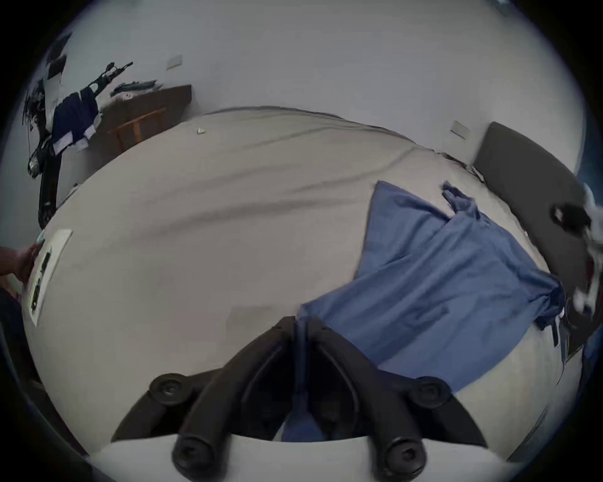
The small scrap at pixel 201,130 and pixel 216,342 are 66.5 cm apart.
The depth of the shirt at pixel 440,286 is 16.2 cm.
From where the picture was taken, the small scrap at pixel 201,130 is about 48.5 cm away.
